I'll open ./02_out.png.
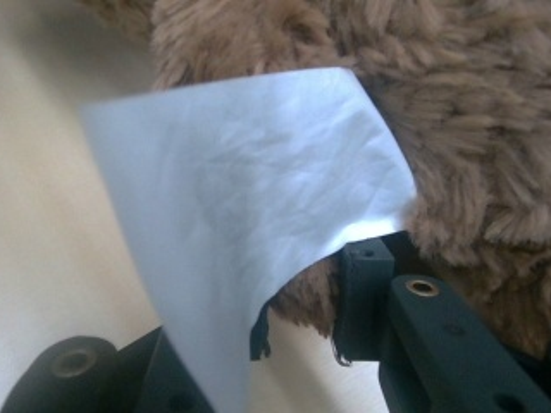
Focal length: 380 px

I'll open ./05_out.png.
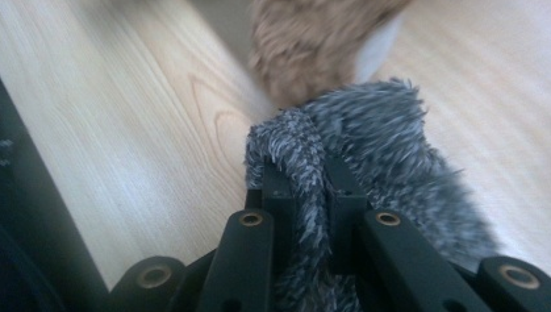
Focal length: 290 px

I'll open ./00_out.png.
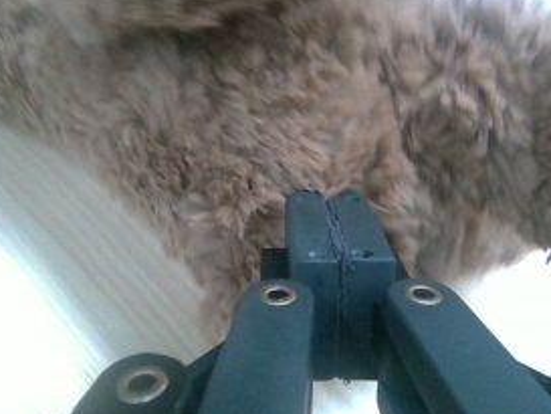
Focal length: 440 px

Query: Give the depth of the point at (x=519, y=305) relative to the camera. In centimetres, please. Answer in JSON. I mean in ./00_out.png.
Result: {"estimate_cm": 23.2}
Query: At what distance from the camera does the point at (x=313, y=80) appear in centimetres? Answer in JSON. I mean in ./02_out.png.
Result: {"estimate_cm": 8.9}
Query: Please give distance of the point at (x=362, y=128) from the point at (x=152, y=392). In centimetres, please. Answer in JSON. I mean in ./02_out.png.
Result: {"estimate_cm": 6.9}
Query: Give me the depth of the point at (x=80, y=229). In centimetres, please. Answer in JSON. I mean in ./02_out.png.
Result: {"estimate_cm": 13.8}
